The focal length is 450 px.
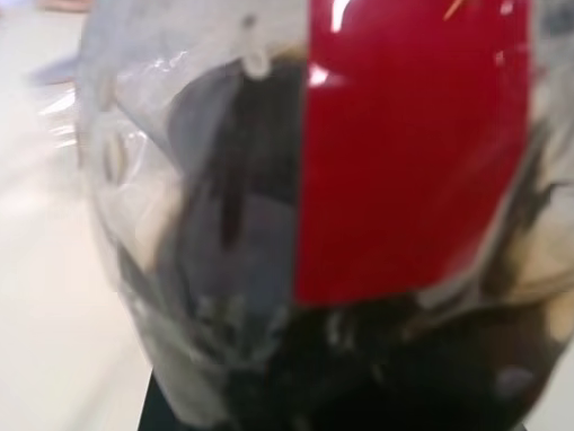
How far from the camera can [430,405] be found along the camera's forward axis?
0.298 feet

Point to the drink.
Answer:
[374, 384]

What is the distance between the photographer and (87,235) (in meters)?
0.218

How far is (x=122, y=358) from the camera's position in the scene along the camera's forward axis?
165 millimetres

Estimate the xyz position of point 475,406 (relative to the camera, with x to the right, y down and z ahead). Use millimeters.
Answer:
(38, 39, 93)

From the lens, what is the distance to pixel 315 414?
0.270ft

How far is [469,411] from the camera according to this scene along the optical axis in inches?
3.48

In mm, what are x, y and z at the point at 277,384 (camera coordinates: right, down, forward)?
(-2, 38, 102)

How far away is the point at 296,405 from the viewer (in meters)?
0.087

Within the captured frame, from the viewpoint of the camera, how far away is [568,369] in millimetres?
152

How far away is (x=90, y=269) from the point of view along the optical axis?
0.657 ft
